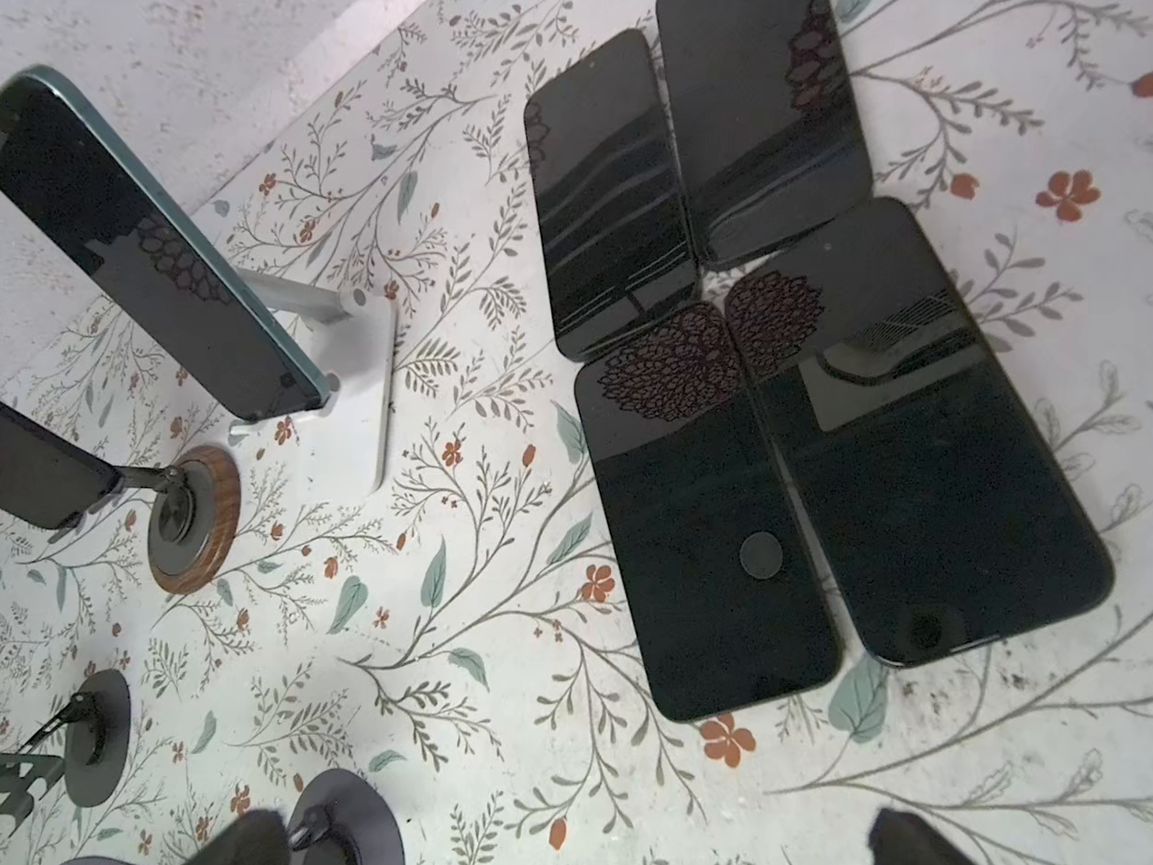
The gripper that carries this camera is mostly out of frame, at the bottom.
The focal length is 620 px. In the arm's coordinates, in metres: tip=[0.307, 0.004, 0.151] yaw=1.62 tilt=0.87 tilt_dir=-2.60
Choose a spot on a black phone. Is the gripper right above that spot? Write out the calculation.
Black phone: pixel (738, 639)
Spot straight below the gripper: (778, 749)
Error right in the image ≈ -0.009 m
Error up in the image ≈ 0.035 m
Image right, in the arm's axes = (cos(yaw), sin(yaw)) = (cos(1.62), sin(1.62)) = (-0.049, 0.999)
Image up, in the arm's axes = (-sin(yaw), cos(yaw)) = (-0.999, -0.049)
Move = error right · image right + error up · image up = -0.009 · (-0.049, 0.999) + 0.035 · (-0.999, -0.049) = (-0.035, -0.011) m
New position = tip + move = (0.307, 0.004) + (-0.035, -0.011) = (0.272, -0.007) m
Distance to move = √((-0.035)² + (-0.011)²) = 0.037 m
Lined up (within 0.02 m)? 0.037 ≥ 0.02, so no
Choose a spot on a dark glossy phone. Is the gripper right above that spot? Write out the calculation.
Dark glossy phone: pixel (947, 517)
Spot straight below the gripper: (778, 749)
Error right in the image ≈ 0.060 m
Error up in the image ≈ 0.069 m
Image right, in the arm's axes = (cos(yaw), sin(yaw)) = (cos(1.62), sin(1.62)) = (-0.049, 0.999)
Image up, in the arm's axes = (-sin(yaw), cos(yaw)) = (-0.999, -0.049)
Move = error right · image right + error up · image up = 0.060 · (-0.049, 0.999) + 0.069 · (-0.999, -0.049) = (-0.072, 0.057) m
New position = tip + move = (0.307, 0.004) + (-0.072, 0.057) = (0.235, 0.061) m
Distance to move = √((-0.072)² + 0.057²) = 0.092 m
Lined up (within 0.02 m)? 0.092 ≥ 0.02, so no
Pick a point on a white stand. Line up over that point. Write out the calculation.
White stand: pixel (341, 326)
Spot straight below the gripper: (778, 749)
Error right in the image ≈ -0.226 m
Error up in the image ≈ 0.209 m
Image right, in the arm's axes = (cos(yaw), sin(yaw)) = (cos(1.62), sin(1.62)) = (-0.049, 0.999)
Image up, in the arm's axes = (-sin(yaw), cos(yaw)) = (-0.999, -0.049)
Move = error right · image right + error up · image up = -0.226 · (-0.049, 0.999) + 0.209 · (-0.999, -0.049) = (-0.198, -0.236) m
New position = tip + move = (0.307, 0.004) + (-0.198, -0.236) = (0.109, -0.232) m
Distance to move = √((-0.198)² + (-0.236)²) = 0.308 m
Lined up to begin with (within 0.02 m)? 0.308 ≥ 0.02, so no
